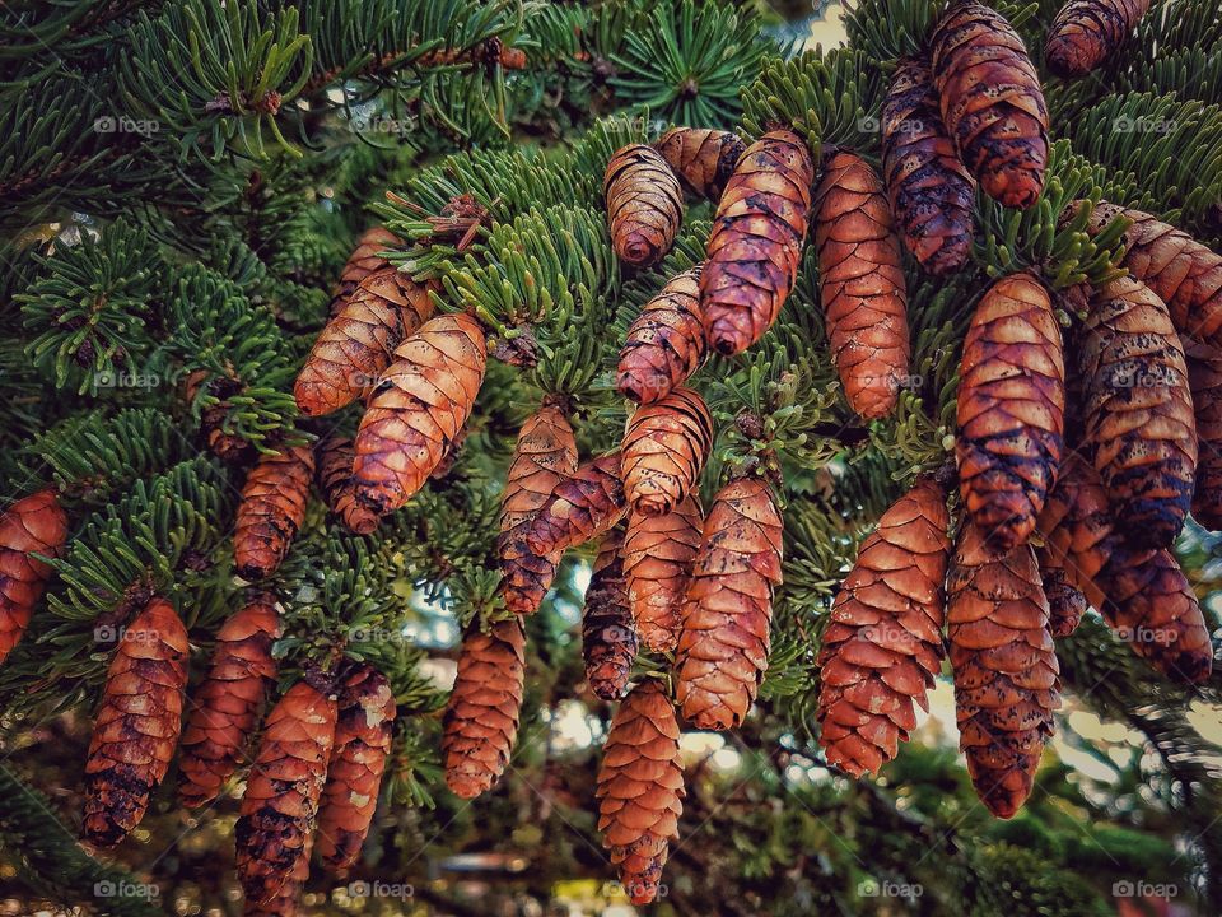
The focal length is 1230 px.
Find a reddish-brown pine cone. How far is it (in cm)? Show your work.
Position in the image: (886, 633)
Edge pixels: (850, 773), (927, 478)
Size in the image = sqrt((927 - 850)^2 + (773 - 478)^2) = 305 px
Actual size ≈ 4.9 cm
Distance from the camera = focal length * actual size / size in the image = 1230 * 4.9 / 305 = 19.8 cm
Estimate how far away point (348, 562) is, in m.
0.253
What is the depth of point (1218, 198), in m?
0.223
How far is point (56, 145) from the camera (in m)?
0.243
